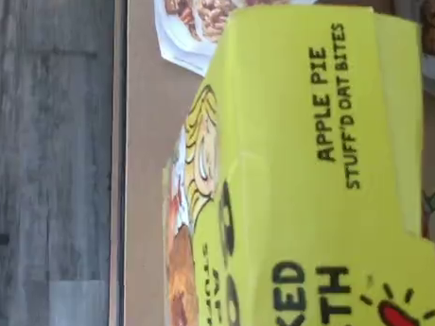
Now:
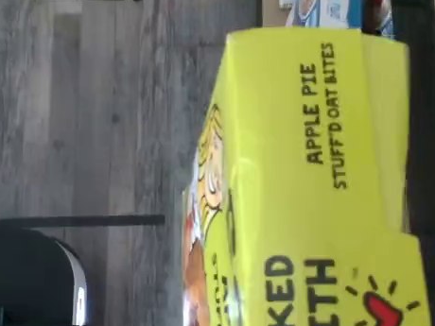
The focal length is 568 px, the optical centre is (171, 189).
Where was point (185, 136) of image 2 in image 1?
[35, 149]
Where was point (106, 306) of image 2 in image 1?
out of view
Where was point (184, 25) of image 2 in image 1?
[37, 30]
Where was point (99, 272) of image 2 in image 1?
out of view
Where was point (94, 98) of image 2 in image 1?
out of view
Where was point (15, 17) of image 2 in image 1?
out of view
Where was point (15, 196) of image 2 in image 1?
out of view
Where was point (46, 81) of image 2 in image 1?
out of view
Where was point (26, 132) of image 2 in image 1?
out of view
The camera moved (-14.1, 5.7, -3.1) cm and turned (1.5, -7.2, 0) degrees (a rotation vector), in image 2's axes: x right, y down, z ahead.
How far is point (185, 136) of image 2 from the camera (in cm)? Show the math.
Match in image 1: (35, 149)
Lens distortion: small
With the camera's turn undone = (35, 149) rotated by (-1.5, 7.2, 0) degrees = (109, 165)
Parallax in x = 109 - 185 = -76 px
Pixels from centre = 109 - 171 = -62 px
Depth = (focal length × move right - pixels from centre × move ahead) / parallax = (568 × (-14.1) - (-62) × (-3.1)) / (-76) = (-8008.8 - 192.2) / (-76) = -8201 / (-76) = 107.9 cm
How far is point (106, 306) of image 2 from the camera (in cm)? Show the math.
Match in image 1: out of view, so can't triangulate
Depth by eye ≈ 98.8 cm
